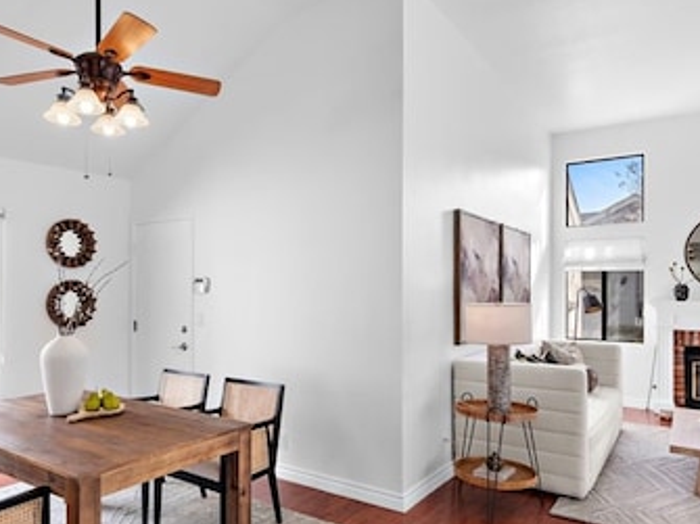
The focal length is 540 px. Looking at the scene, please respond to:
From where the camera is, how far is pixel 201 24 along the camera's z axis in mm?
3653

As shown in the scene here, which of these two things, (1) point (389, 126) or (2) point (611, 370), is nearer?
(1) point (389, 126)

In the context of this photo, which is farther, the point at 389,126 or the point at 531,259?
the point at 531,259

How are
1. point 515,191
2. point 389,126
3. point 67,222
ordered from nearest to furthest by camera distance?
point 389,126 < point 67,222 < point 515,191

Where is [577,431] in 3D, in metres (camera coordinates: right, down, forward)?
(1.38, 1.06, 3.44)

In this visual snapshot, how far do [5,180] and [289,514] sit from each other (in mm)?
3259

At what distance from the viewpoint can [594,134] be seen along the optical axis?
6712mm

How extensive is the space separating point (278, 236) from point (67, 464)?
2228 millimetres

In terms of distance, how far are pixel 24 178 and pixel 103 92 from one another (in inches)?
93.6

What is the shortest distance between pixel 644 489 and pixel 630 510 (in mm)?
429

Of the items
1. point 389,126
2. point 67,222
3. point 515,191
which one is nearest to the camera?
point 389,126

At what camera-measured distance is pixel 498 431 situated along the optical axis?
3.77m

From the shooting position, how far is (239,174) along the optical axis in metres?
4.07

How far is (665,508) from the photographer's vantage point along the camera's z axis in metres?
3.40

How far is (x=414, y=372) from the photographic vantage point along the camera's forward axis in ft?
11.2

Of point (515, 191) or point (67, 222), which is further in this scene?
point (515, 191)

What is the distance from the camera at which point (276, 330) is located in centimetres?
381

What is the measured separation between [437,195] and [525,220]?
2.32 m

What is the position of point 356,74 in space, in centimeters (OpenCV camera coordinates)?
(1, -120, 355)

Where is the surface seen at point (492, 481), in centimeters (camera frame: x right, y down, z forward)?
(82, 131, 324)

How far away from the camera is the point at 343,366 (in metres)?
3.51

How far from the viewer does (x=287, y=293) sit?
12.4 feet

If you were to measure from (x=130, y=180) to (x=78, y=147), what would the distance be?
0.70 meters
